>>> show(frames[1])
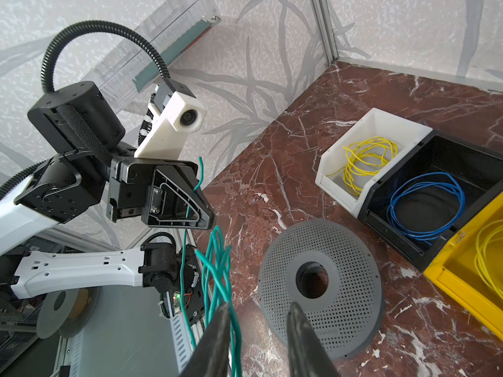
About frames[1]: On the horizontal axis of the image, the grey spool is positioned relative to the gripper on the right.
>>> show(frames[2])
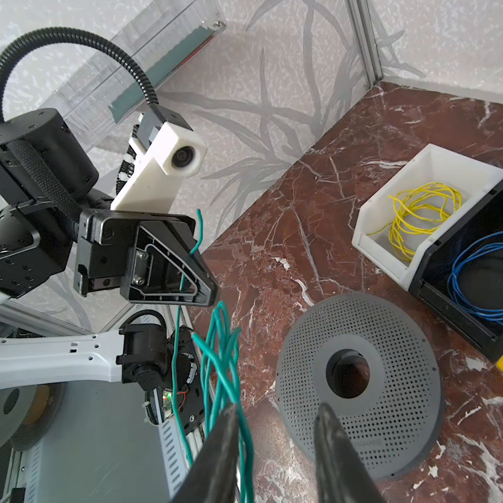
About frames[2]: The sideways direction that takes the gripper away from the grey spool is left.
